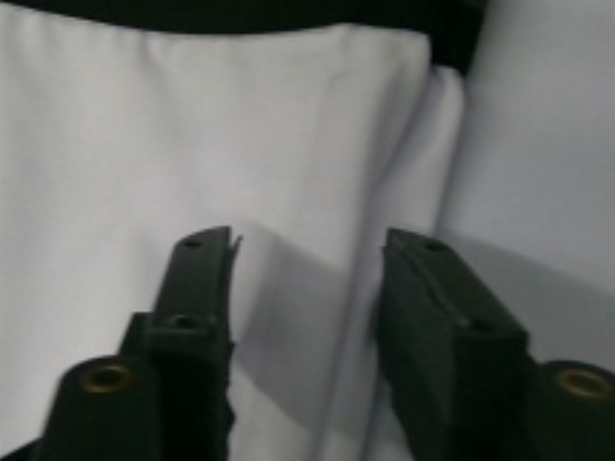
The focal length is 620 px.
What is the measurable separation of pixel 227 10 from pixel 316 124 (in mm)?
32

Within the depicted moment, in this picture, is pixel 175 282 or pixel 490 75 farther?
pixel 490 75

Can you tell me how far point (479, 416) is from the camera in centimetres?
7.1

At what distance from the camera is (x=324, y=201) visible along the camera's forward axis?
0.361 ft

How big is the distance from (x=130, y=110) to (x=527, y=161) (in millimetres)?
78

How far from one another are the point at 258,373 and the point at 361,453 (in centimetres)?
2.2

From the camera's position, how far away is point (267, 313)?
0.366 feet

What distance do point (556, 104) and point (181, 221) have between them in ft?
0.240

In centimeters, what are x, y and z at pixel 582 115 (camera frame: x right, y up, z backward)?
(4.8, 2.0, -11.6)

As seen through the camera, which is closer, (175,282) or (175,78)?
(175,282)

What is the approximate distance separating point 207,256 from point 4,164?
0.073 meters

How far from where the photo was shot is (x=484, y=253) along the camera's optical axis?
0.111 m

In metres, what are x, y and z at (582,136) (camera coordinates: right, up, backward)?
(0.048, 0.017, -0.114)

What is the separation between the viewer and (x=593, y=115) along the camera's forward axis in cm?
11.5

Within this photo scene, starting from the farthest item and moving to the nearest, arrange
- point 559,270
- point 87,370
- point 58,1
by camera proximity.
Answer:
point 58,1
point 559,270
point 87,370

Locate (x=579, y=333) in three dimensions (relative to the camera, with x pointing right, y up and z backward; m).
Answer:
(0.042, -0.016, -0.102)

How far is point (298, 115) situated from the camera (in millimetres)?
114

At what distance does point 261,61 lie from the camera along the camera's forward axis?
0.389 ft

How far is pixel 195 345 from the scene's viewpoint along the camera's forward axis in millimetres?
67

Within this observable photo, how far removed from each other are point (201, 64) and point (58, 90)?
0.033 meters

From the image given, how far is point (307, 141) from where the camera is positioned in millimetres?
113

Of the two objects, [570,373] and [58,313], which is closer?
[570,373]

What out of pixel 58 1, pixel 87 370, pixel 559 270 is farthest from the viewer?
pixel 58 1
